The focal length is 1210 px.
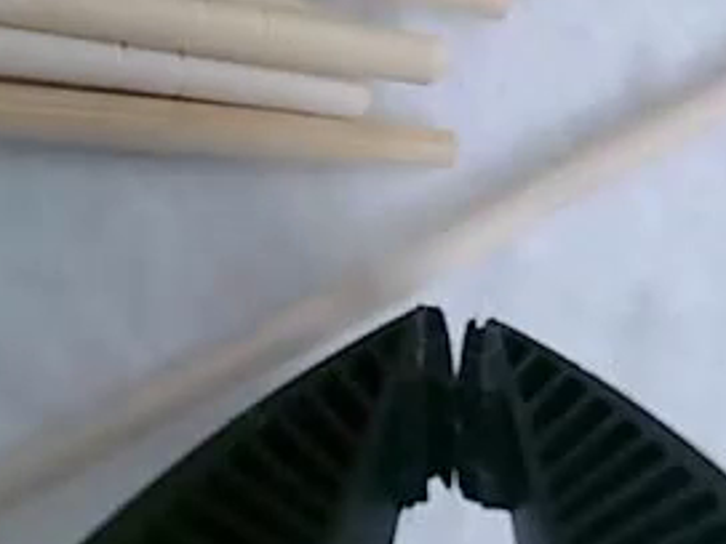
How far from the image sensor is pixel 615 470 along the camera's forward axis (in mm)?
109

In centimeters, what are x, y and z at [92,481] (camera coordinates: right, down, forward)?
(-3.5, 2.7, 16.5)

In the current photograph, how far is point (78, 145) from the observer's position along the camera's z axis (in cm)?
16.4

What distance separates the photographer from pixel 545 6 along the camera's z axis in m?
0.178

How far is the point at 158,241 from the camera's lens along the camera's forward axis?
16.7cm

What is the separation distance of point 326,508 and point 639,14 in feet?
0.341

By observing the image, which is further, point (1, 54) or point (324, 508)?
point (1, 54)

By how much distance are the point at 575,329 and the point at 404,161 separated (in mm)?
37

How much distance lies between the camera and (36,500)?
0.164 meters

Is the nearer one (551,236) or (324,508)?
(324,508)

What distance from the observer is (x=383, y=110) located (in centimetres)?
17.3

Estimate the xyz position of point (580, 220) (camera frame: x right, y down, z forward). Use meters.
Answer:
(0.033, -0.008, 0.180)

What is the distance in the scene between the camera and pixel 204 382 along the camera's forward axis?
16.8 centimetres

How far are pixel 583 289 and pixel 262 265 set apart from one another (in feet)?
0.158

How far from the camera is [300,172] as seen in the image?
171 mm

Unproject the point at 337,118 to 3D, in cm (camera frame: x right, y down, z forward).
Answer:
(-0.4, -2.1, 16.9)

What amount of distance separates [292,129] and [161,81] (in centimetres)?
1.8

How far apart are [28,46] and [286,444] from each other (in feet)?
0.225

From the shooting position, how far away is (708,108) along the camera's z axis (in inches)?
7.24

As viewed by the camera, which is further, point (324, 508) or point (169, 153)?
point (169, 153)
